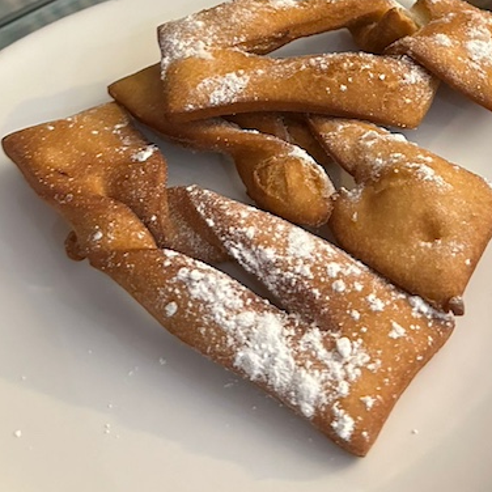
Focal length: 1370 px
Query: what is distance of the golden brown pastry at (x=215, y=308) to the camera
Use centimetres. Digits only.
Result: 37.7
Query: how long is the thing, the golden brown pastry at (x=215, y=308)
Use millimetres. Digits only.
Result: 130
